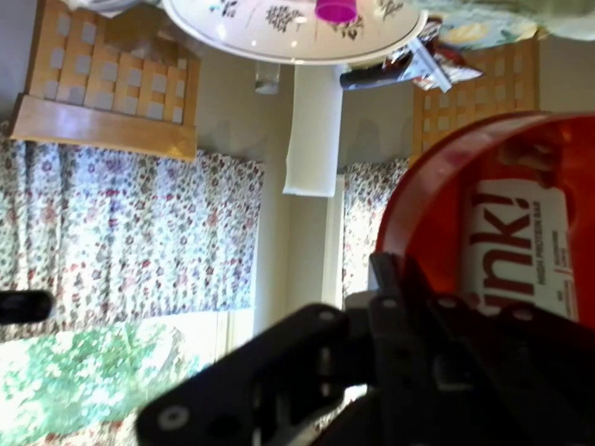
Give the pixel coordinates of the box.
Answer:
(516, 238)

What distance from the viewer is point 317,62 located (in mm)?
634

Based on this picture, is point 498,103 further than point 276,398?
Yes

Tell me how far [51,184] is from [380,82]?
0.945 m

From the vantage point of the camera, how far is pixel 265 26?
666 millimetres

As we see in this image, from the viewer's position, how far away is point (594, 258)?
0.659 feet

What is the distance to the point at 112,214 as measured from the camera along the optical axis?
130.0 centimetres

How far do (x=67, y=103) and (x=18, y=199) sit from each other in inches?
17.03

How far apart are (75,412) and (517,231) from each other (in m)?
1.546

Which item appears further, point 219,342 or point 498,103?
point 219,342

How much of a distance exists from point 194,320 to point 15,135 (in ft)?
3.102

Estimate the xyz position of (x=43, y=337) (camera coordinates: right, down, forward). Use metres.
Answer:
(-0.665, 0.301, 1.220)

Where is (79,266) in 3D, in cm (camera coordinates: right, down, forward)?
(-58.3, 11.7, 124.2)

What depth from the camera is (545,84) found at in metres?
1.109

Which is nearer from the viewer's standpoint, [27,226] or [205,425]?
[205,425]

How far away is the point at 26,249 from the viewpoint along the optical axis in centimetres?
117.5

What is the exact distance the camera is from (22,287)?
3.836 ft

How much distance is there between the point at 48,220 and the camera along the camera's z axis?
3.969 feet
